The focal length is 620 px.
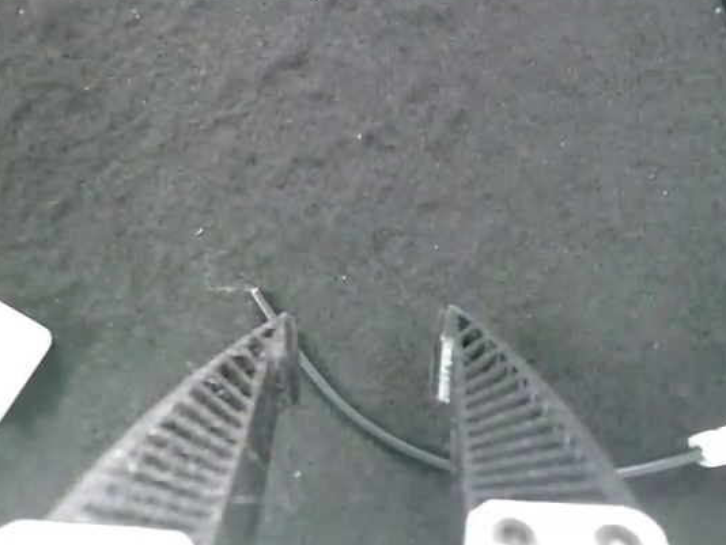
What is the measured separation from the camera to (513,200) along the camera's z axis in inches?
6.78

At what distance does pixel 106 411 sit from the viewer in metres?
0.156

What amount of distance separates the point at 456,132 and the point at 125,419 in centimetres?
11.7

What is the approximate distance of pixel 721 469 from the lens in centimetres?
16.1

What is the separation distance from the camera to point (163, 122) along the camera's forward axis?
0.561 feet

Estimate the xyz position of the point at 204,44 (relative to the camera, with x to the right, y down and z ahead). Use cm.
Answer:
(-4.6, -6.6, 17.6)

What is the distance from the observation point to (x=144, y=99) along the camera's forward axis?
17.2 cm

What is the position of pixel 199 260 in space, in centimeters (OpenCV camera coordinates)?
(-4.4, -0.3, 16.4)

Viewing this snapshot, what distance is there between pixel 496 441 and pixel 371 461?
0.219 feet

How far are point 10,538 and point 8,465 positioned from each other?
0.091m

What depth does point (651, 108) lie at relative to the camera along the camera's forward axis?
0.180 m

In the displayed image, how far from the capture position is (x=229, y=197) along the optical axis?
16.8 cm

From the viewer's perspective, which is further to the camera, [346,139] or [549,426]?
[346,139]

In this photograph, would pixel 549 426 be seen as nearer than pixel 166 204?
Yes

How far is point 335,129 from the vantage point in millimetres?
173

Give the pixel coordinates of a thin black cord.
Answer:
(363,420)

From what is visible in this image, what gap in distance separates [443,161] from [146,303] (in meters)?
0.090
